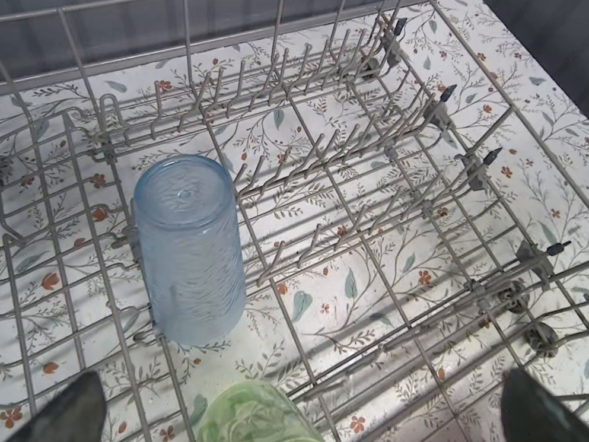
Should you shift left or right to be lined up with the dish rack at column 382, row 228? Right
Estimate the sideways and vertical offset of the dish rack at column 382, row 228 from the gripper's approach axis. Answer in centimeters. 10.2cm to the right / 19.2cm down
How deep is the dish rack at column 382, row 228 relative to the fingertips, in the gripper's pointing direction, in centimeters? 33.8cm
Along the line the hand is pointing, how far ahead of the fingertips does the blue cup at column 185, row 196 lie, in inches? 6.7in
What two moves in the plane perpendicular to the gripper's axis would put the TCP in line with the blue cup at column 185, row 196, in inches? 3.0in to the left / 1.9in down
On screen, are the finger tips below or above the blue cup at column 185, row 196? Below
